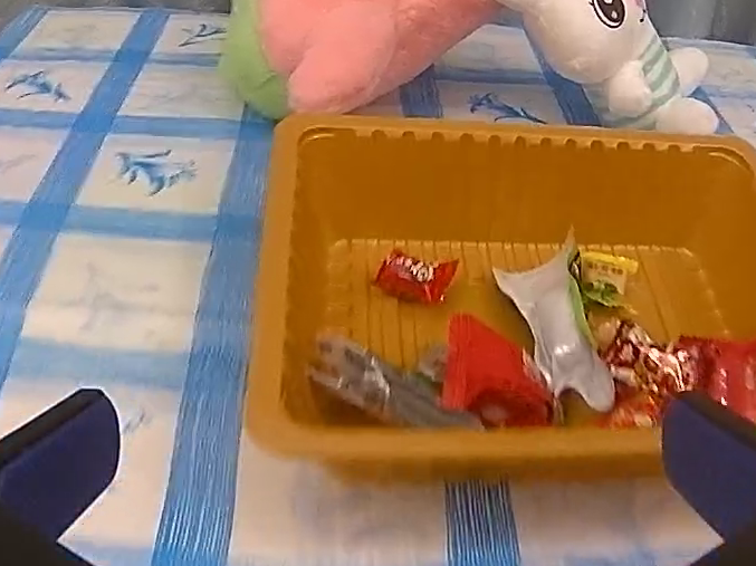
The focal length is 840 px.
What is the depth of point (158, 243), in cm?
44.8
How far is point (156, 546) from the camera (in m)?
0.296
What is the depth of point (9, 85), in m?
0.579
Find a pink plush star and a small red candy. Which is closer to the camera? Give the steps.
Pink plush star: at (382, 15), depth ~ 50.8 cm
Small red candy: at (412, 277), depth ~ 41.3 cm
Depths: 41.3 < 50.8
Closer: small red candy
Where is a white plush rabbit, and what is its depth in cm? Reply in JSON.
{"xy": [611, 26], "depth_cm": 50.2}
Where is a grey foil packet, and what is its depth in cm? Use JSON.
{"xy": [365, 377], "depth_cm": 32.8}
